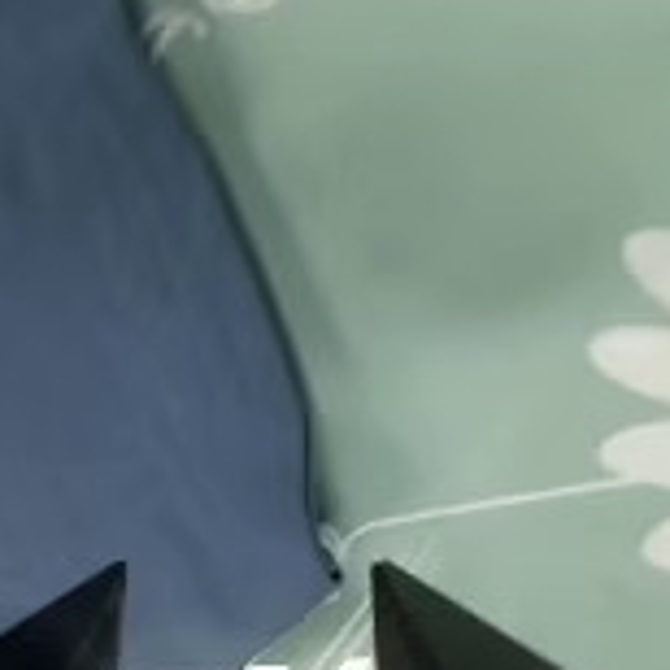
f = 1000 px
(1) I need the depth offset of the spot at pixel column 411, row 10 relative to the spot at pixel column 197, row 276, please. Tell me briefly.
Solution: -4.0 cm.
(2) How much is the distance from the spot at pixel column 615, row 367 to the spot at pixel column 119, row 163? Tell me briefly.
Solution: roughly 11.9 cm
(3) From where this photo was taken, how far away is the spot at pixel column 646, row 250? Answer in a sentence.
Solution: The camera is 19.0 cm from the spot at pixel column 646, row 250.
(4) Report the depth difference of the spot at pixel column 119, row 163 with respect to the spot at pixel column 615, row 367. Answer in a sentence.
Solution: The spot at pixel column 119, row 163 sits 3.2 cm further back.
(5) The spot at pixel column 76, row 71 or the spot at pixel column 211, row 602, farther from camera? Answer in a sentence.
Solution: The spot at pixel column 211, row 602 is farther.
